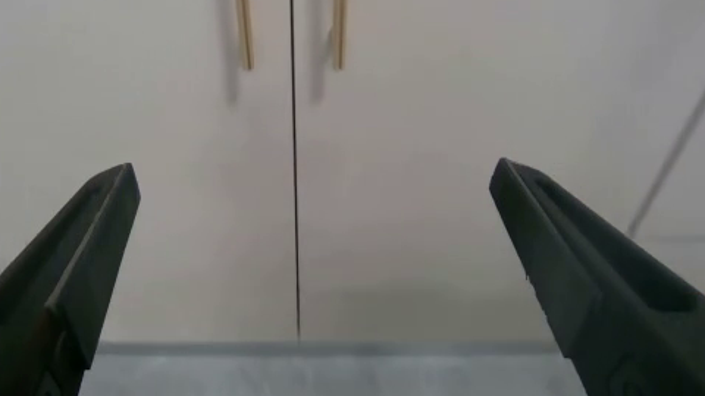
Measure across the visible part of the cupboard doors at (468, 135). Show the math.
Physical span ≈ 37.5 cm
Edge pixels: (297, 135), (674, 135)
Span in pixels = 674 - 297 = 377 px
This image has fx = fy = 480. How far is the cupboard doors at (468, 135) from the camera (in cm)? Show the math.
Depth = focal length × physical span / span in pixels = 480 × 37.5 / 377 = 47.7 cm
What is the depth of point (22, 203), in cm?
54.2
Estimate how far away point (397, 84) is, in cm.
43.8
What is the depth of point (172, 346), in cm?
81.9
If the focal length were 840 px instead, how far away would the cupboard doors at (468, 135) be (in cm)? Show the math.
Depth = focal length × physical span / span in pixels = 840 × 37.5 / 377 = 83.6 cm
